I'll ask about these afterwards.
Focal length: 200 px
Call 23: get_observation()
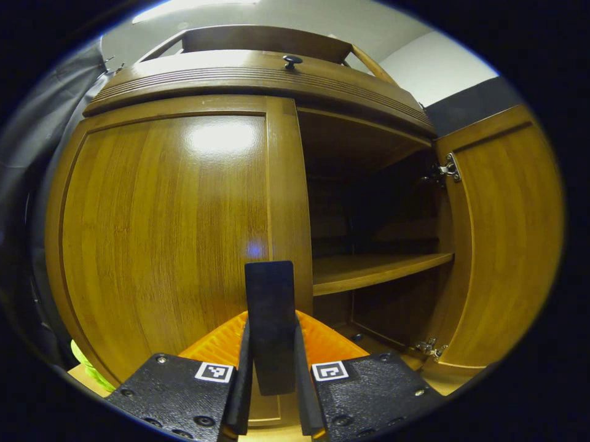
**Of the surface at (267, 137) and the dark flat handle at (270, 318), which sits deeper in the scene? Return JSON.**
{"estimate": "surface at (267, 137)"}

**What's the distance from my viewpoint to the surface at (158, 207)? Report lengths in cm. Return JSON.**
{"estimate_cm": 11.9}

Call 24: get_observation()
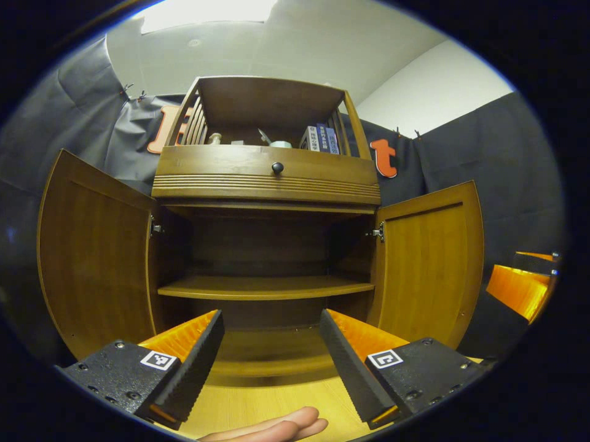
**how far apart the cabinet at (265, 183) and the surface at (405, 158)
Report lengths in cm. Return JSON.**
{"estimate_cm": 106.4}

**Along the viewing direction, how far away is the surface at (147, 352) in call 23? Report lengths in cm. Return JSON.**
{"estimate_cm": 9.2}

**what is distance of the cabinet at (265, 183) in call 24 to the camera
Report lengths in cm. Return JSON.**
{"estimate_cm": 39.7}

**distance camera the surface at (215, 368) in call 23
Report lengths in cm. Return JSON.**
{"estimate_cm": 5.5}

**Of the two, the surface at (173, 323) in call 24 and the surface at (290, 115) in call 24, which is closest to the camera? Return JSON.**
{"estimate": "surface at (173, 323) in call 24"}

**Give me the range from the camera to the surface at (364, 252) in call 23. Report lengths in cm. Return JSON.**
{"estimate_cm": 47.8}

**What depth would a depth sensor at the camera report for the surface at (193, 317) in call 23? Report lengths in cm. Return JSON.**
{"estimate_cm": 11.6}

